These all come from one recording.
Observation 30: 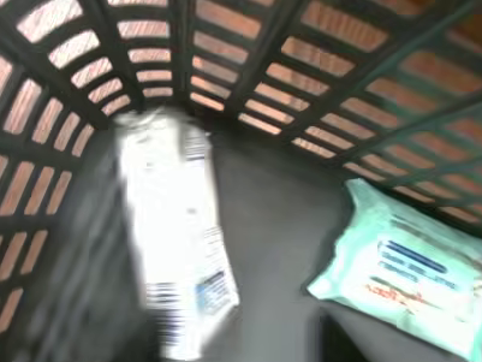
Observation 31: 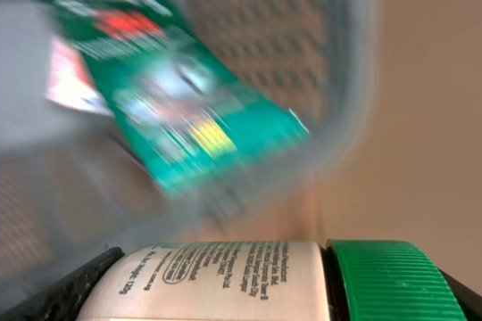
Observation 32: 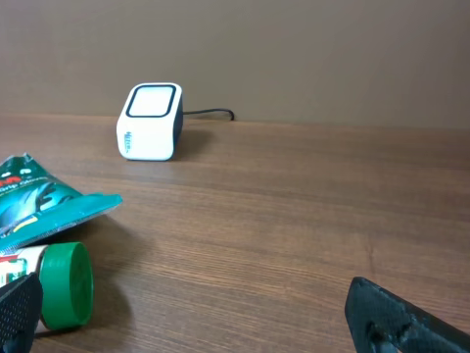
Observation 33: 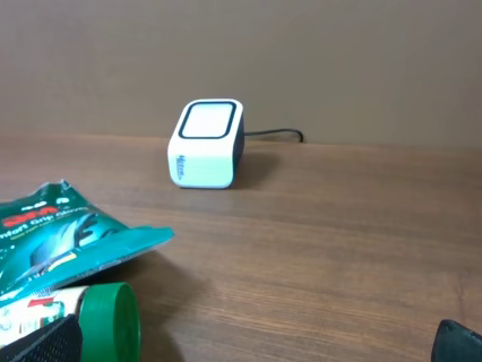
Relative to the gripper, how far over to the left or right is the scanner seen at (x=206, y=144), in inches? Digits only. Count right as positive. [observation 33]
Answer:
-2.7
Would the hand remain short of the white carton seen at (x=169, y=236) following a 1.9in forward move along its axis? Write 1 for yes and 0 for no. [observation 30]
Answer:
1
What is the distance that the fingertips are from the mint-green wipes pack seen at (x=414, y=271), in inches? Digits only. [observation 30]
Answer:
7.1
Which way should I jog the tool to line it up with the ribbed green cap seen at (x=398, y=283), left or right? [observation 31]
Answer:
right
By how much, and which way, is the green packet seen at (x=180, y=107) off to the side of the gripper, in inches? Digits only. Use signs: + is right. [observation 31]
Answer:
-2.7
